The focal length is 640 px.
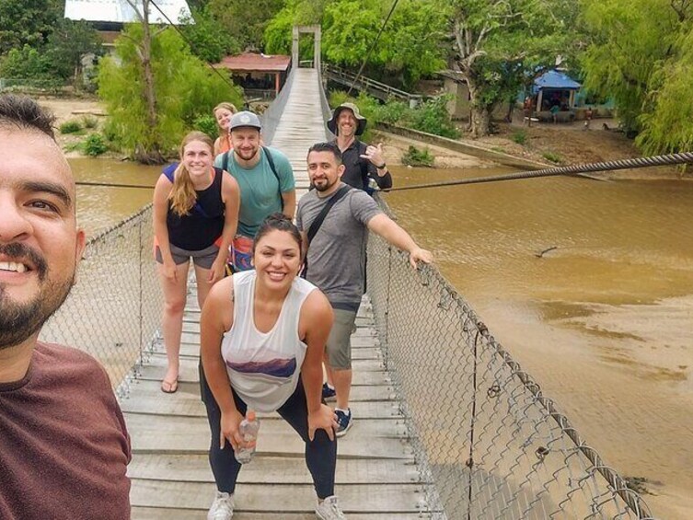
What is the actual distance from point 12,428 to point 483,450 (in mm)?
3944

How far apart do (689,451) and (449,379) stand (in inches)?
71.5

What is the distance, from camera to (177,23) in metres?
21.1

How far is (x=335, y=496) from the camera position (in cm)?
191

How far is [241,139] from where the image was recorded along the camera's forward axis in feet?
8.18

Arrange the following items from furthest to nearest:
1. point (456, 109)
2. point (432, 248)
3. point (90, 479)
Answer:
point (456, 109) → point (432, 248) → point (90, 479)

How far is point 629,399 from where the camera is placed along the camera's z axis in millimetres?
5560

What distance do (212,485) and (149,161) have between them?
47.3 feet

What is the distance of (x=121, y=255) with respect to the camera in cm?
797

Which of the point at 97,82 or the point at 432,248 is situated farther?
the point at 97,82

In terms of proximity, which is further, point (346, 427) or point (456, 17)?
point (456, 17)

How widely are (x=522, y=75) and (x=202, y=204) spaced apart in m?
15.9

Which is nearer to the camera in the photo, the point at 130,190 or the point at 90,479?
the point at 90,479

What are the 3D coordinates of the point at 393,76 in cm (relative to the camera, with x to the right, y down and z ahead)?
(152, -594, 2070)

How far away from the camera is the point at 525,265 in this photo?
9536 mm

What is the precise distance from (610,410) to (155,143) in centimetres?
1267

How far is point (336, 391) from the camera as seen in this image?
230 cm

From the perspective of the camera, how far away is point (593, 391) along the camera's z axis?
566 cm

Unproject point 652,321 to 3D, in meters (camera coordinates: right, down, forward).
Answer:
(3.51, 0.71, 7.43)

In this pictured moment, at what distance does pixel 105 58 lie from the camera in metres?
15.3

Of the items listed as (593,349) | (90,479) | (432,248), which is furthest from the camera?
(432,248)

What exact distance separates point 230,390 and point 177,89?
1486 centimetres

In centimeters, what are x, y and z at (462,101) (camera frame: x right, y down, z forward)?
(362, -495, 2003)
